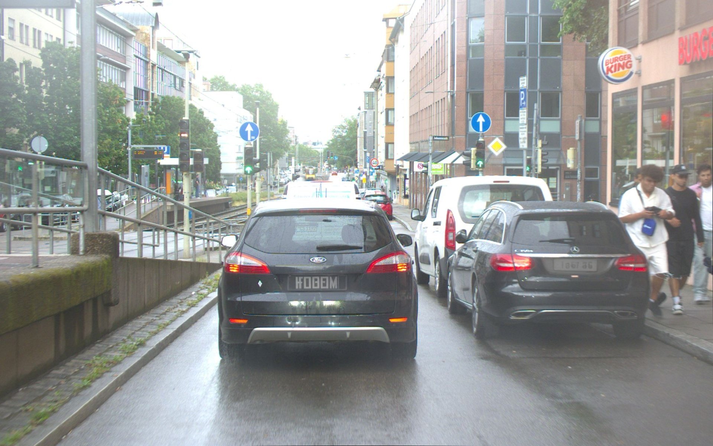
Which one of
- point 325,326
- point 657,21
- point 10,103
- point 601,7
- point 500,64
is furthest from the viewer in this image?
point 10,103

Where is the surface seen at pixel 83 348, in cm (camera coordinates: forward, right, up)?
(1114, -237, -112)

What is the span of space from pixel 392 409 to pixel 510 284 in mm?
3186

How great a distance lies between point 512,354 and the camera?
12672 mm

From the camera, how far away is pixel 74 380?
9794 millimetres

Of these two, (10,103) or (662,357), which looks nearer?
(662,357)

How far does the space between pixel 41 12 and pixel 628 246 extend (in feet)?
20.2

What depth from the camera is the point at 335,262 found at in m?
10.6

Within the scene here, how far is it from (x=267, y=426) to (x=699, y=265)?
25.9ft

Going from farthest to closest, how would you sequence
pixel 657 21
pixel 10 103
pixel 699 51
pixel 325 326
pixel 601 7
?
pixel 10 103 → pixel 601 7 → pixel 657 21 → pixel 699 51 → pixel 325 326

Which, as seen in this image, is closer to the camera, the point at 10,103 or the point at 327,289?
the point at 327,289

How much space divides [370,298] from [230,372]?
135cm

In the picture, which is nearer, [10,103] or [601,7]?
[601,7]

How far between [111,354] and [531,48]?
52.0m

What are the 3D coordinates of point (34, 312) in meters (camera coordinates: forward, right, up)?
(8.93, -2.25, -0.66)

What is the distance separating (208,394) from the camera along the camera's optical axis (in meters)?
10.1

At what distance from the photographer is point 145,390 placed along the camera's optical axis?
10066 mm

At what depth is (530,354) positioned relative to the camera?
12.6 meters

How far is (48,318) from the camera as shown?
9424mm

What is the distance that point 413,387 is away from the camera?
34.4 feet

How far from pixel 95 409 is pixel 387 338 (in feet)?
9.02

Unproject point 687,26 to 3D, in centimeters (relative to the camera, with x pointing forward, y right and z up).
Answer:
(1995, 523, 298)

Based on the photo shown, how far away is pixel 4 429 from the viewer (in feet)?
25.1
